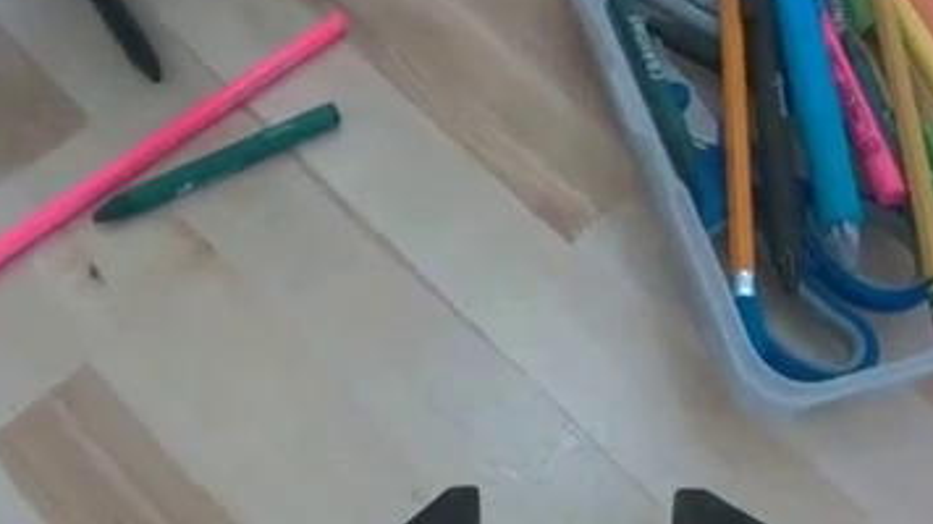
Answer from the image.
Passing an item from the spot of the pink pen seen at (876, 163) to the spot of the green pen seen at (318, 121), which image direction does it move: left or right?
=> left
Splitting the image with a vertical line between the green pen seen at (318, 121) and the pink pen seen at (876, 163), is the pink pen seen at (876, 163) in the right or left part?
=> right
